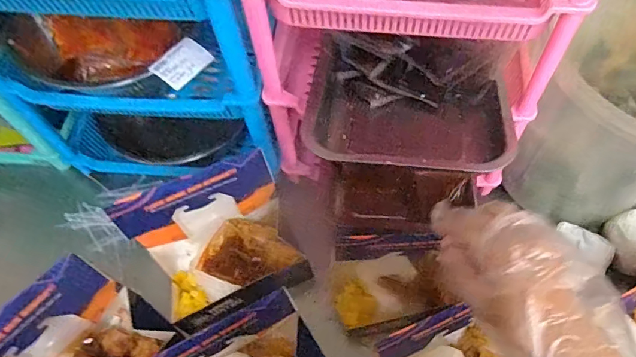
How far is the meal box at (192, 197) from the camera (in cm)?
52.0
